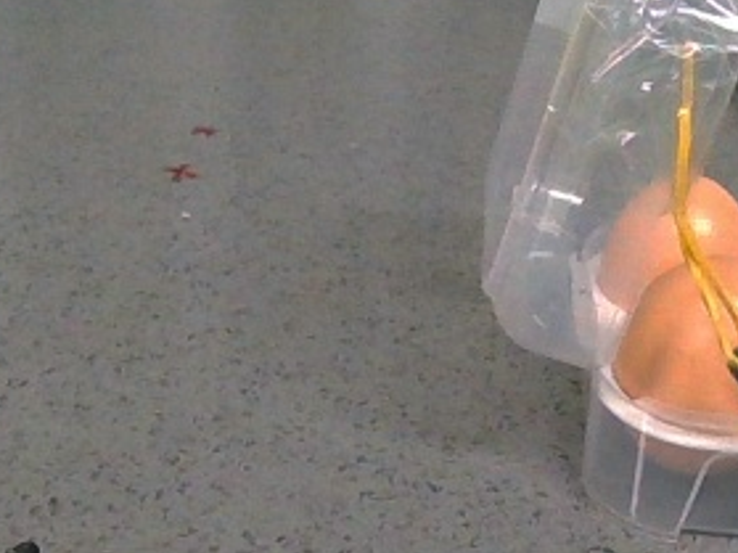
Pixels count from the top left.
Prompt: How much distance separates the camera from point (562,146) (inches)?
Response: 8.6 inches

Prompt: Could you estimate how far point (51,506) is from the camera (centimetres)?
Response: 24.7 centimetres

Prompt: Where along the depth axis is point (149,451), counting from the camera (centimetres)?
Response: 26.7 centimetres

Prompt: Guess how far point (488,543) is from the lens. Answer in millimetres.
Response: 241 millimetres

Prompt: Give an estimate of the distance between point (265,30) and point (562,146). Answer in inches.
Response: 16.8 inches

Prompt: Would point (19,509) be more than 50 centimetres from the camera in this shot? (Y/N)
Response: N

